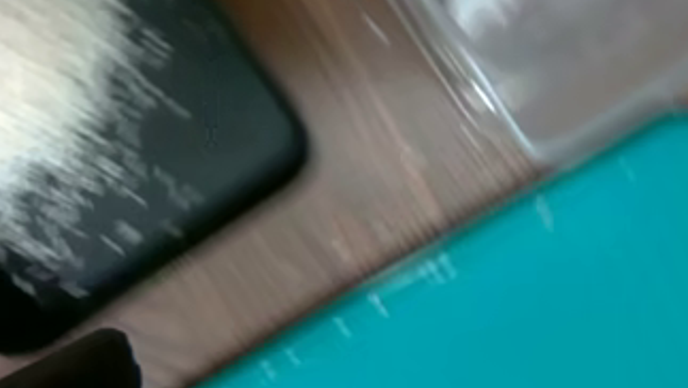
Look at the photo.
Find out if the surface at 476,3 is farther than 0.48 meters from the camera nope
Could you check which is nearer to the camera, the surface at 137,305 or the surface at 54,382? The surface at 54,382 is closer.
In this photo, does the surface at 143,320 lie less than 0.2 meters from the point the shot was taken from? nope
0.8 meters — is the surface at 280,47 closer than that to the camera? yep
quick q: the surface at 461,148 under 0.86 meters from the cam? yep
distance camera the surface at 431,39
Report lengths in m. Estimated at 0.383 meters.
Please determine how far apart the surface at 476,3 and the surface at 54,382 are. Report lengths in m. The distance is about 0.322 meters.
